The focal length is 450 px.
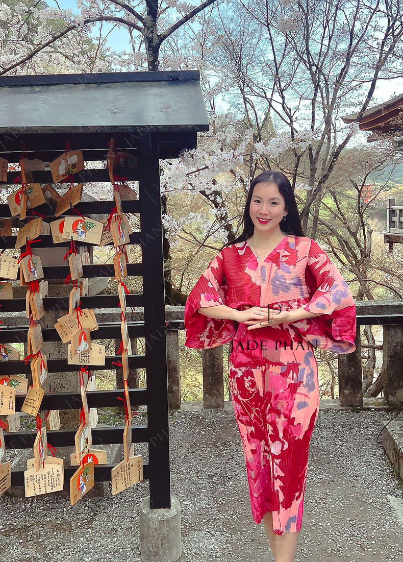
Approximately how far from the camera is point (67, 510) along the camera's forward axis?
2.96 meters

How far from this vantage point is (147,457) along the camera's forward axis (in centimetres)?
384

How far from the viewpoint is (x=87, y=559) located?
8.20ft

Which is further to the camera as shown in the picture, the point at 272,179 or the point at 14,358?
the point at 14,358

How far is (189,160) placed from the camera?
5.59m

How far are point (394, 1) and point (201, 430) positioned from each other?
5.92 meters

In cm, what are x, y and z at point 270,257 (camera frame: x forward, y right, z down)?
(215, 33, -11)

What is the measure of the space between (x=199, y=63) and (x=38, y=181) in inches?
183

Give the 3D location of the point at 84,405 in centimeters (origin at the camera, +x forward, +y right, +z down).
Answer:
(239, -63, 67)

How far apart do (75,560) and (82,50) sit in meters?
6.37

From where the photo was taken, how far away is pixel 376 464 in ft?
11.7

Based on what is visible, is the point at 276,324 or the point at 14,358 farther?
the point at 14,358

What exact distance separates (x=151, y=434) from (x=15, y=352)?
0.98 meters

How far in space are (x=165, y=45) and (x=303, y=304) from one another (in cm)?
578

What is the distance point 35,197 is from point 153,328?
3.09ft

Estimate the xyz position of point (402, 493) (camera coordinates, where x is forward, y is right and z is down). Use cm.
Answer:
(319, 139, 147)

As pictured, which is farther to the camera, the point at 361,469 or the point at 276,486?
the point at 361,469

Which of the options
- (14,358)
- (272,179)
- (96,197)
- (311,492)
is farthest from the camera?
(96,197)

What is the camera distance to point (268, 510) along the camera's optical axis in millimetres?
2267

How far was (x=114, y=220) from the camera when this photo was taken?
7.64 feet

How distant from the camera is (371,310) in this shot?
4.27 metres

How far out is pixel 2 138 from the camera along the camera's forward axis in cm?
229

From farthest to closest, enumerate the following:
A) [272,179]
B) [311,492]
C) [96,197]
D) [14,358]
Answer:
1. [96,197]
2. [311,492]
3. [14,358]
4. [272,179]
